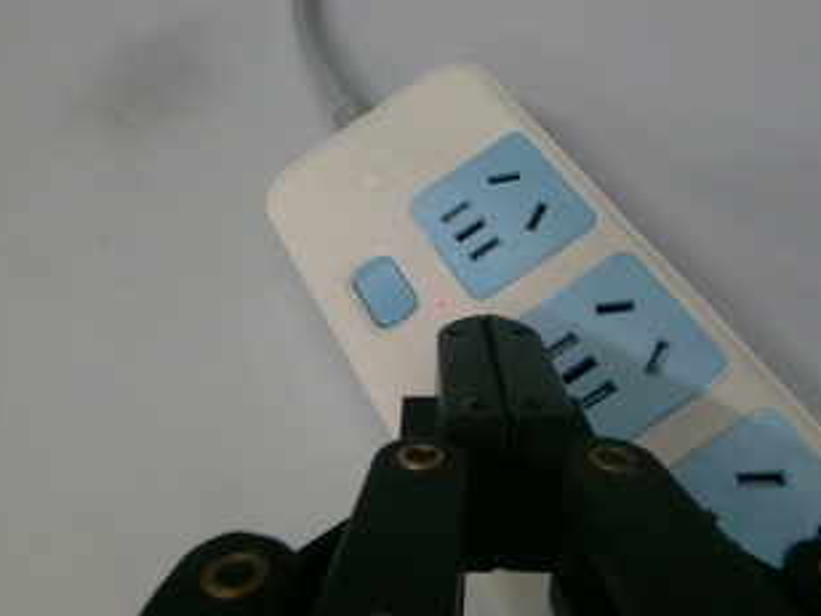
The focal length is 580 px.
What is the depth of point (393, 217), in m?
0.145
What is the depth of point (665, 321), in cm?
11.9
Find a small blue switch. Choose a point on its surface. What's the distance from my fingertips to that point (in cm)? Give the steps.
Where the fingertips would meet: at (468, 353), depth ≈ 11.2 cm
Small blue switch: at (385, 289), depth ≈ 13.8 cm
Forward = object depth - fingertip depth = 13.8 - 11.2 = 2.6 cm
Right of the fingertips ≈ -1.8 cm
Down from the fingertips ≈ -1.4 cm
Straight-line distance = sqrt(forward^2 + right^2 + down^2) = sqrt(2.6^2 + (-1.8)^2 + (-1.4)^2) = 3.5 cm
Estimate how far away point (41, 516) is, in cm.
17.3
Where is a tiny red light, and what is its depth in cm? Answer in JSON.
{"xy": [441, 302], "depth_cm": 13.3}
